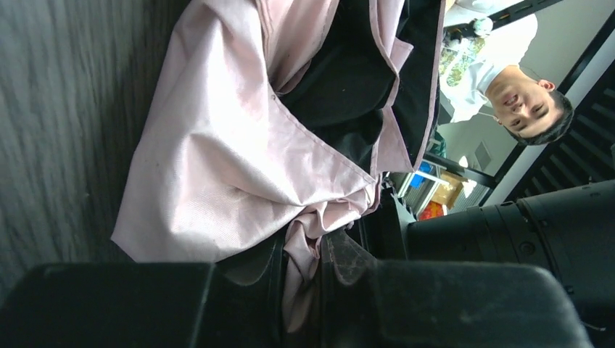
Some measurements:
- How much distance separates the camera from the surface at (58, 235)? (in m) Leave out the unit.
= 0.063
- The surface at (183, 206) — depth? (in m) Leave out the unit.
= 0.067
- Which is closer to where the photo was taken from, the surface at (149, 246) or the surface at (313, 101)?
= surface at (149, 246)
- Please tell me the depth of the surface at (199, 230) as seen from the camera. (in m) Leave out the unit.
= 0.071
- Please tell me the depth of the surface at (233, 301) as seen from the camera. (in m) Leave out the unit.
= 0.045
